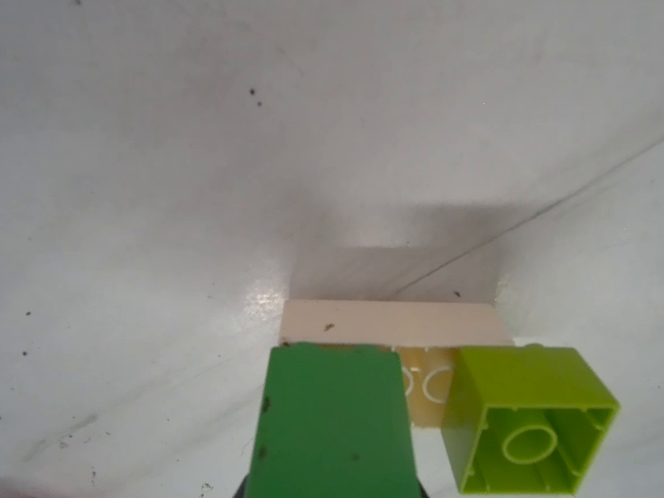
Query: After a pan to centre the lime green brick at pixel (530, 410) that stops halfway, on which side of centre does the lime green brick at pixel (530, 410) remain, left or right?
[A] left [B] right
Result: B
Query: To retreat from the lime green brick at pixel (530, 410), should a gripper at the image's centre head left or right in the picture?
[A] left [B] right
Result: A
